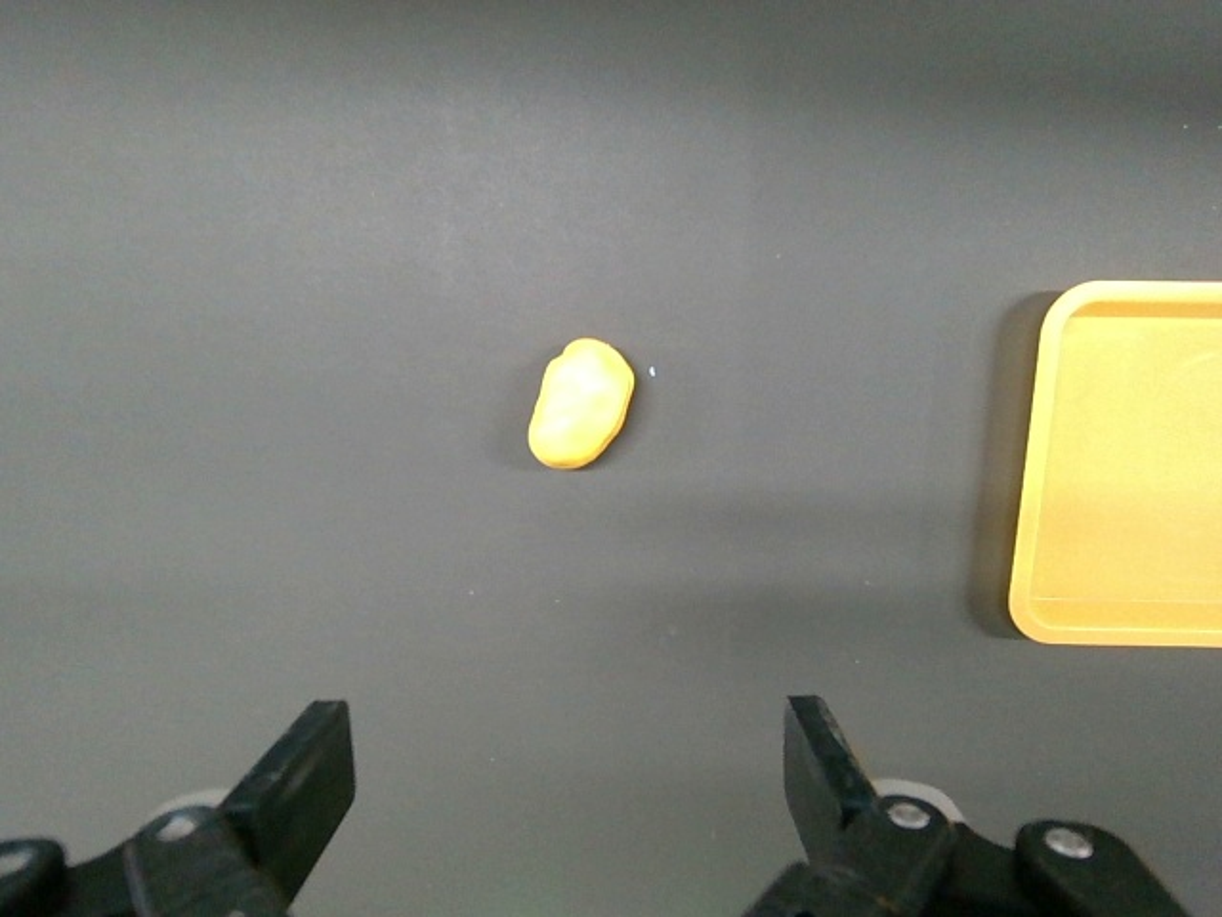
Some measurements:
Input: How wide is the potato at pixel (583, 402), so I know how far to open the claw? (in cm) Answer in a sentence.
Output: To grasp the potato at pixel (583, 402), the gripper must open about 6.2cm.
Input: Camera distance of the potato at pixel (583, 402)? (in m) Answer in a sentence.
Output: Relative to the camera, the potato at pixel (583, 402) sits at a depth of 0.500m.
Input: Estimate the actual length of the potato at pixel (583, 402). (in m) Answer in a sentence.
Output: The physical length of the potato at pixel (583, 402) comes to roughly 0.091m.
